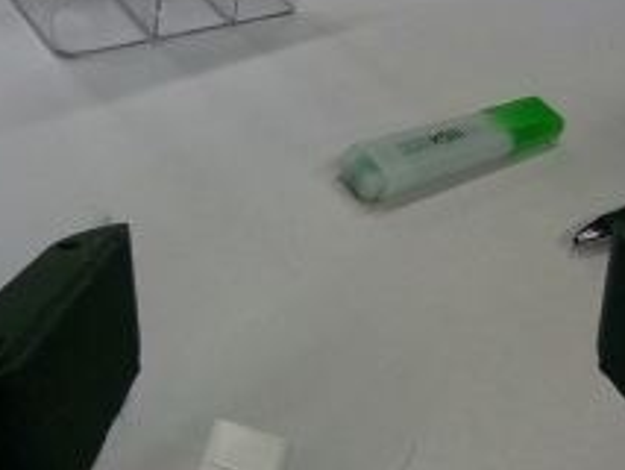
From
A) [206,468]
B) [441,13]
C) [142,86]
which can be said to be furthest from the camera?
[441,13]

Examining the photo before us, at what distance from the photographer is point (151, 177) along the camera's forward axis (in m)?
0.225

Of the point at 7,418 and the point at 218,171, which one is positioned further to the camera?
the point at 218,171

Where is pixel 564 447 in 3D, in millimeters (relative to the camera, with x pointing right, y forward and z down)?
(77, 195, 65)

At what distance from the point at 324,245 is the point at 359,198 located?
30 millimetres

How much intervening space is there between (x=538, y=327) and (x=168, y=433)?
13.1cm

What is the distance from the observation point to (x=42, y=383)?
0.069m

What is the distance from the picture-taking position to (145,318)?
0.188 m

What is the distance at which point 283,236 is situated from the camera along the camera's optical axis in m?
0.223

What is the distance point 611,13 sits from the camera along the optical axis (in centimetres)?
42.8

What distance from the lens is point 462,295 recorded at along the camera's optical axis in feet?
0.740

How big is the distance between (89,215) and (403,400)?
11.5cm

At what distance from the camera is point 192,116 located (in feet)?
0.828

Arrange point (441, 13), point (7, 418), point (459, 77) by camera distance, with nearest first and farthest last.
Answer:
point (7, 418), point (459, 77), point (441, 13)

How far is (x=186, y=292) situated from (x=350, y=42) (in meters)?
0.177

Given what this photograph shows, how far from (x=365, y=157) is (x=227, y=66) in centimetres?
8.4

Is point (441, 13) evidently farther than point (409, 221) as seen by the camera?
Yes

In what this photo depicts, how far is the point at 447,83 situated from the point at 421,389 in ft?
0.573

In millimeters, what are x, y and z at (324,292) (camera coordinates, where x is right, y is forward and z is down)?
(4, 211, 19)

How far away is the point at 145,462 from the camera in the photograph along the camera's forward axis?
16.2 cm

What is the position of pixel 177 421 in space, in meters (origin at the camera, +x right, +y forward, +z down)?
(-0.036, 0.171, 0.049)

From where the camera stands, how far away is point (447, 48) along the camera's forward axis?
0.339 meters
